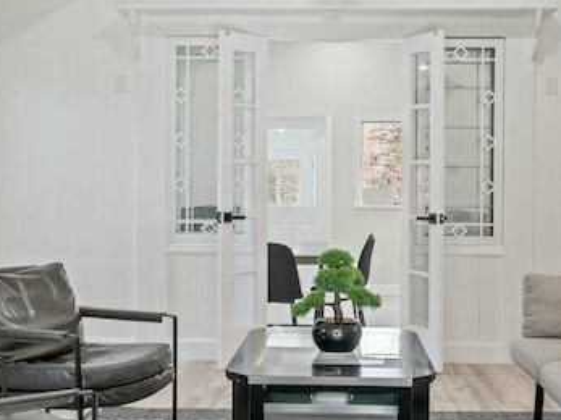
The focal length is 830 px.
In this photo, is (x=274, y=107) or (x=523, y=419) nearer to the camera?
(x=523, y=419)

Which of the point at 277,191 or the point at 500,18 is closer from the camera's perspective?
the point at 500,18

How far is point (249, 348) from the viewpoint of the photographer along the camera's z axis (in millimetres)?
3510

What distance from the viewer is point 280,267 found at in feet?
19.5

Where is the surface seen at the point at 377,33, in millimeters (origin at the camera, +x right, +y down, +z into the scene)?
(655, -1194, 5529)

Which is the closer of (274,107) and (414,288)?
(414,288)

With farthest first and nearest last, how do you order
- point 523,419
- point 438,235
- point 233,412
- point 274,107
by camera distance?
point 274,107 → point 438,235 → point 523,419 → point 233,412

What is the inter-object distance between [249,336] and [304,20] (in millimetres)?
2498

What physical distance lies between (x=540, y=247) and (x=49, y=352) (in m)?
3.24

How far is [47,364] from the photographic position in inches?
137

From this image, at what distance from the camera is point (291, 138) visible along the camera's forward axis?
29.1 feet

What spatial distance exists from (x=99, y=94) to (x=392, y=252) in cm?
426

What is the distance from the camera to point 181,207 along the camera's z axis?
18.7 feet

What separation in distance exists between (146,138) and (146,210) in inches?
19.2

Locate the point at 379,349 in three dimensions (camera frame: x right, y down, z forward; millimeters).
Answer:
(419, 593, 3488)

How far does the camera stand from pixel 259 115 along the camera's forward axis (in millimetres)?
5510

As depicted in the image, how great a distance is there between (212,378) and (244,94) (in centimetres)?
186

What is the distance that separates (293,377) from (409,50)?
10.4 ft

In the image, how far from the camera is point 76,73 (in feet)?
18.2

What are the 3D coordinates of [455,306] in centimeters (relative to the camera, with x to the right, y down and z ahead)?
(118, 65, 552)

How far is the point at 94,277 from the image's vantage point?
5563 mm

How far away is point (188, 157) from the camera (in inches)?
224

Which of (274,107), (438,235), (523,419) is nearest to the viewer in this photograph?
(523,419)
